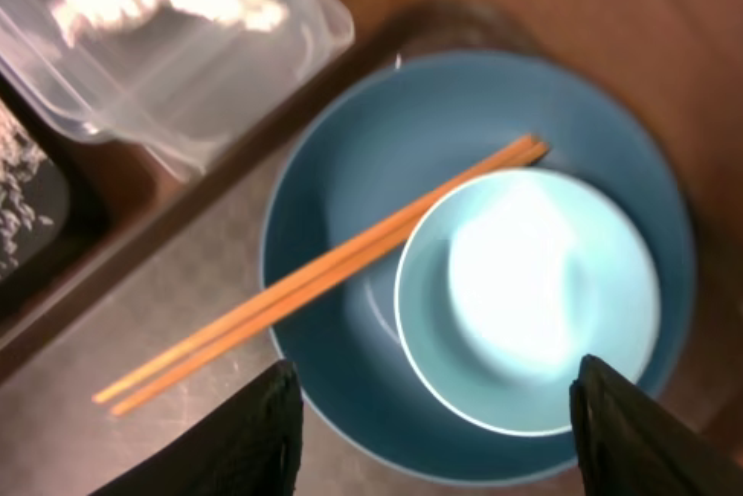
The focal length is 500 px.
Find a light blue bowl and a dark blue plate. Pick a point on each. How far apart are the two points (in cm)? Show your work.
Light blue bowl: pixel (527, 276), depth ≈ 26.8 cm
Dark blue plate: pixel (435, 113), depth ≈ 27.1 cm
Difference across the image ≈ 10.2 cm
Depth difference = 27.1 - 26.8 = 0.3 cm
Total distance = √(difference across the image² + depth difference²) = √(10.2² + 0.3²) = 10.2 cm
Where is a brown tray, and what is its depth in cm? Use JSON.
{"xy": [733, 383], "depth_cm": 26.6}
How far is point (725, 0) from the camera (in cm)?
31.0
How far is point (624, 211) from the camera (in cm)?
25.1
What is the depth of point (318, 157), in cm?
26.1
